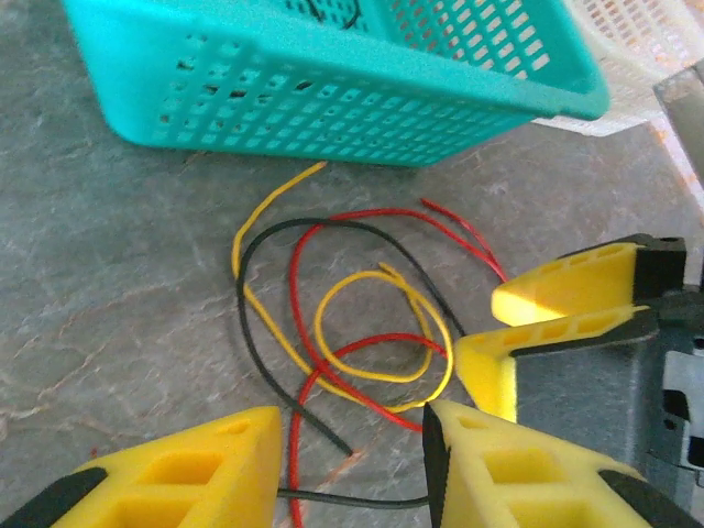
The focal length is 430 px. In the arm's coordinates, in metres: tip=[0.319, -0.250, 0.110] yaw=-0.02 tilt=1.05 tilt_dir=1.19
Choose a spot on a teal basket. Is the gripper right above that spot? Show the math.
Teal basket: pixel (424, 79)
Spot straight below the gripper: (226, 456)
Gap right in the picture ≈ 0.022 m
Gap up in the picture ≈ 0.110 m
Picture right, in the arm's axes = (cos(yaw), sin(yaw)) = (cos(-0.02), sin(-0.02)) = (1.000, -0.020)
Picture up, in the arm's axes = (-sin(yaw), cos(yaw)) = (0.020, 1.000)
Move = gap right × picture right + gap up × picture up = 0.022 × (1.000, -0.020) + 0.110 × (0.020, 1.000) = (0.024, 0.110) m
Target = tip + move = (0.319, -0.250) + (0.024, 0.110) = (0.343, -0.140) m
Length of the move = √(0.024² + 0.110²) = 0.113 m
Lined up (within 0.02 m)? 0.113 ≥ 0.02, so no
